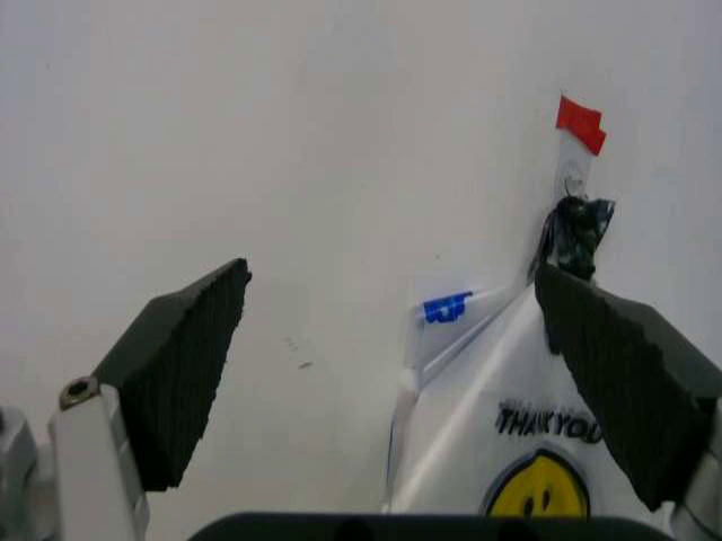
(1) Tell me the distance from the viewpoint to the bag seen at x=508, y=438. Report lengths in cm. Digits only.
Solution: 32.7
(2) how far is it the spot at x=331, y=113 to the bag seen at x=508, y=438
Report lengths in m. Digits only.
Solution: 0.271
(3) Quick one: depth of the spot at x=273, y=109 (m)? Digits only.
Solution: 0.316
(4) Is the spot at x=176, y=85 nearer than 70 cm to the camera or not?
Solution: Yes.
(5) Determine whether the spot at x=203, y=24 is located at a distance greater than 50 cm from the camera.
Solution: No.
